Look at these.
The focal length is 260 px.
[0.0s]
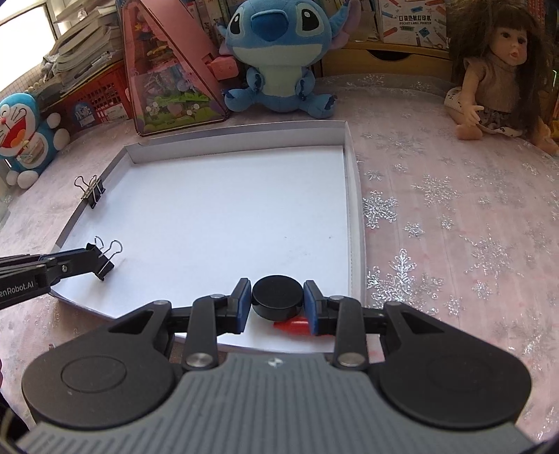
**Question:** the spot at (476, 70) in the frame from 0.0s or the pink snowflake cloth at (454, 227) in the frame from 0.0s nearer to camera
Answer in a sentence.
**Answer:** Pretty sure it's the pink snowflake cloth at (454, 227) in the frame from 0.0s.

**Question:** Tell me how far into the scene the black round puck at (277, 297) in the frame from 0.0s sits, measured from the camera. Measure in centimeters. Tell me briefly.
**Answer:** About 13.9 cm.

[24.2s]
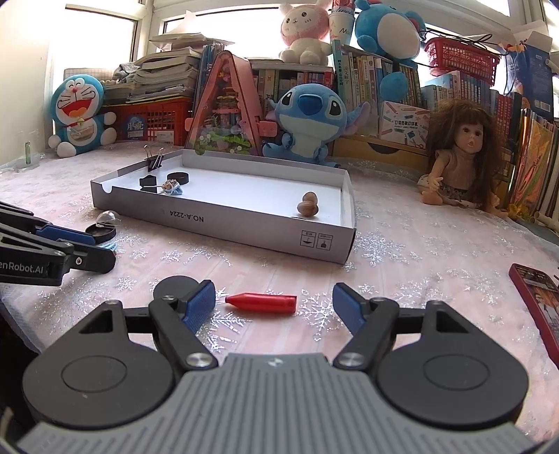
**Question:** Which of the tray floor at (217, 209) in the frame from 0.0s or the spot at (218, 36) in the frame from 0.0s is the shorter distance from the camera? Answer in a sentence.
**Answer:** It's the tray floor at (217, 209) in the frame from 0.0s.

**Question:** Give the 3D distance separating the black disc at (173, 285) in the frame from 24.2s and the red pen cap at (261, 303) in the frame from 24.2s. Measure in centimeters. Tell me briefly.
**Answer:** Somewhere around 6.1 cm.

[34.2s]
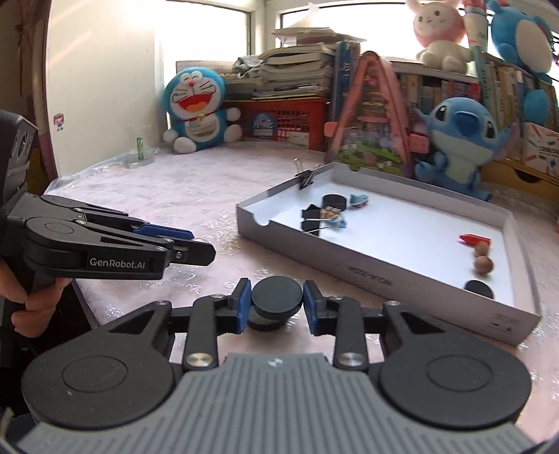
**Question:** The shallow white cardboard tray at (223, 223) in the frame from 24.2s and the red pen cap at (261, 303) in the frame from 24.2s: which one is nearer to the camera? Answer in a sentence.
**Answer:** The red pen cap sits closer.

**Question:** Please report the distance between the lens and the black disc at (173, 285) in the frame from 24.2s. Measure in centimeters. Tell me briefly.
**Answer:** Depth: 16.1 cm.

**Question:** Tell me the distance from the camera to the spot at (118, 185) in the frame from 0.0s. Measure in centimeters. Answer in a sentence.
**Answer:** The spot at (118, 185) in the frame from 0.0s sits about 30.6 cm away.

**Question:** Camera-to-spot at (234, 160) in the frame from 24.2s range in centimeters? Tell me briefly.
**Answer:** Roughly 44.2 cm from the viewpoint.

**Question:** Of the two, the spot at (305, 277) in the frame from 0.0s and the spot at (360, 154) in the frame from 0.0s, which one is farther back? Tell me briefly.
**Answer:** The spot at (360, 154) in the frame from 0.0s.

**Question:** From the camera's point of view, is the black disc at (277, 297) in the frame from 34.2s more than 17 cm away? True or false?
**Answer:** false

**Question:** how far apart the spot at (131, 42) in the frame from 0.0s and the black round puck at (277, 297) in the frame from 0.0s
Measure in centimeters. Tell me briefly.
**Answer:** 40.6 cm

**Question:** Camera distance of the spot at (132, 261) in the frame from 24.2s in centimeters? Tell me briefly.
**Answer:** Close to 18.9 cm.

